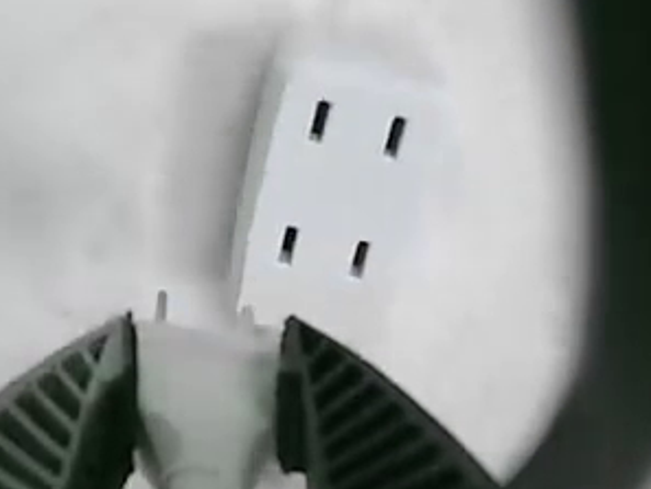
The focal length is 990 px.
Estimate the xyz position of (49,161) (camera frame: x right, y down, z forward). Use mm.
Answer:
(-47, -14, 166)

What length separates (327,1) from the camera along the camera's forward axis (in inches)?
6.22

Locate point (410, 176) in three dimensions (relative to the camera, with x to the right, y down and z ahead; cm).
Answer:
(1.4, -1.1, 16.7)

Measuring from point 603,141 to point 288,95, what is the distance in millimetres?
55

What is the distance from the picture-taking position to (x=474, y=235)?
0.589 ft

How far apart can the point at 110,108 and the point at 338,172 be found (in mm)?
39

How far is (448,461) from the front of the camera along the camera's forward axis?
10.7 cm

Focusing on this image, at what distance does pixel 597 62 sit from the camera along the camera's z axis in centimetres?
16.8

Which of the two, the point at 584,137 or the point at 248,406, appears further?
the point at 584,137

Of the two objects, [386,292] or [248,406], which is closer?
[248,406]

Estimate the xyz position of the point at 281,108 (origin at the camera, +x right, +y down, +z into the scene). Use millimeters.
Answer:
(-7, -22, 158)

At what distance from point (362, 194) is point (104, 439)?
0.072 metres

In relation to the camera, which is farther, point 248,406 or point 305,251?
point 305,251

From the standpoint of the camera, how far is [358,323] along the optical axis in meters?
0.180

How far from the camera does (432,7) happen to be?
160mm

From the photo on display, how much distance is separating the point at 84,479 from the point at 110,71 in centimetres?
7.9

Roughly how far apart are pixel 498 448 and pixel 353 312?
43 millimetres

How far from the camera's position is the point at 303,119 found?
16.0 centimetres

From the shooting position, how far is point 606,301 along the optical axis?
189mm

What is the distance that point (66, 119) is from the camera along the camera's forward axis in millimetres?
163

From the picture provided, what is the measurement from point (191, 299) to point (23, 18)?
0.059 metres
